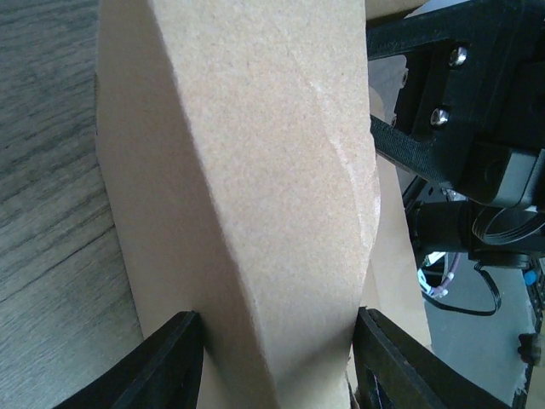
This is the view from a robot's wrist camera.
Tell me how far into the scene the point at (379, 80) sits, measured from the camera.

Maybe 41.9 cm.

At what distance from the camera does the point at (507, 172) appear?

Somewhere near 10.4 cm.

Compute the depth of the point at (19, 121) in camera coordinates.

It's 18.3 cm away.

